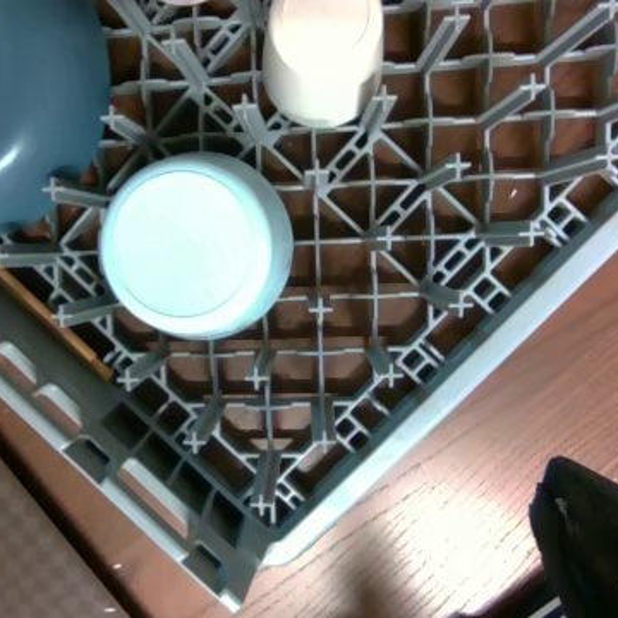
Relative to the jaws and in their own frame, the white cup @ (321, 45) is 3.4 centimetres to the right, 7.5 centimetres up and 23.9 centimetres forward.
